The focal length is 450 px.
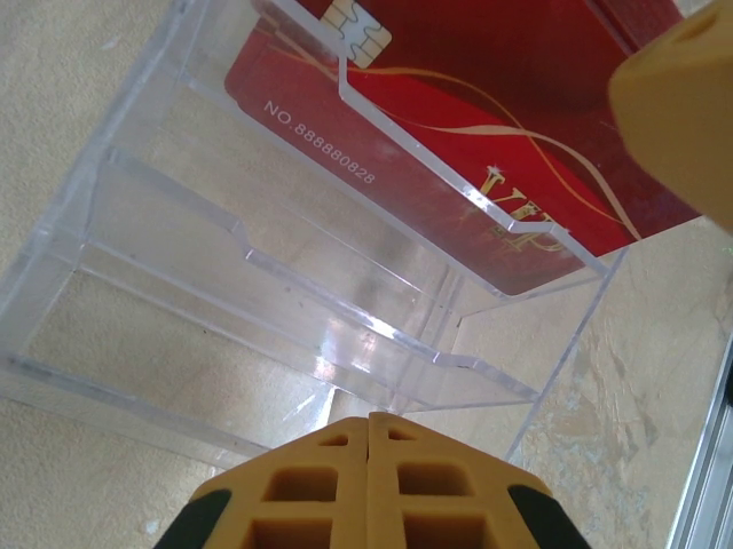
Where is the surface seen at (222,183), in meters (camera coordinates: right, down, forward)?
(-0.037, -0.024, 0.119)

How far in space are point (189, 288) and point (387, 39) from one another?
0.078m

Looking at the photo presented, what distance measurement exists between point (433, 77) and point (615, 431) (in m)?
0.191

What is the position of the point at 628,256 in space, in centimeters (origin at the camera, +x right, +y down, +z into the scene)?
(12.0, -0.7, 20.0)

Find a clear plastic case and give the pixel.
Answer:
[229, 297]

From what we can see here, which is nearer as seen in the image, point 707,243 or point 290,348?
point 290,348

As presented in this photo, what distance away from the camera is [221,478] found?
0.068m

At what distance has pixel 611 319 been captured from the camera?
195 mm

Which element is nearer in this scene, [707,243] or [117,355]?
[117,355]

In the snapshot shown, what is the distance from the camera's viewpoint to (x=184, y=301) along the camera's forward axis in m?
0.116

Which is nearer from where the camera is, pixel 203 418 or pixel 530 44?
pixel 530 44

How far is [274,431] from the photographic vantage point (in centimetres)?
12.8

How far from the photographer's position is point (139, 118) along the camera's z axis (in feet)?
0.360

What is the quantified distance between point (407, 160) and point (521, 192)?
0.025 meters

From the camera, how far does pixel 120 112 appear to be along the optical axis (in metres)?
0.108

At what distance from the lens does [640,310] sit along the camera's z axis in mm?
205

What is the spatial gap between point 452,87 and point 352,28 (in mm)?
20

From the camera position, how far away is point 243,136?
0.121m
